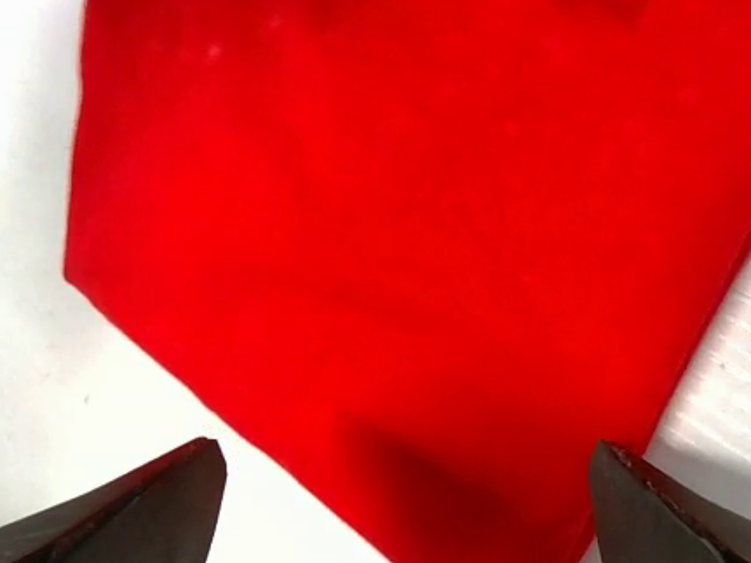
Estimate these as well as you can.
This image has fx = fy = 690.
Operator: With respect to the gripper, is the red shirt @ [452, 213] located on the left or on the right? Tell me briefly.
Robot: Right, judging by the image.
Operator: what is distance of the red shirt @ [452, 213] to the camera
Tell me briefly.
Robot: 0.184 m, roughly.
